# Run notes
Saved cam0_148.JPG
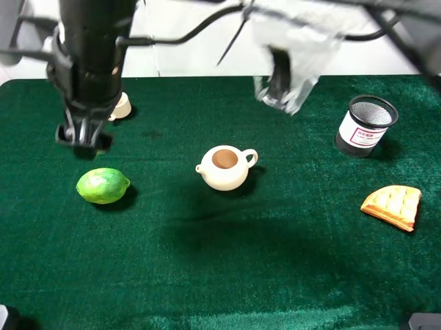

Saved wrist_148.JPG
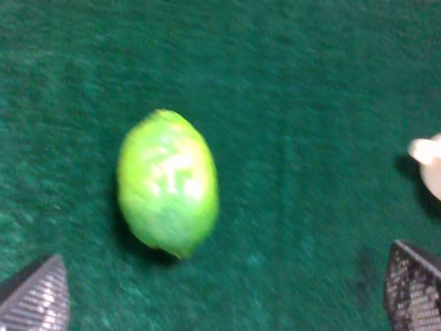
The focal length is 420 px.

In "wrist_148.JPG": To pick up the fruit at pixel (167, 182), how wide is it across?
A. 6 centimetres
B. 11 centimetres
A

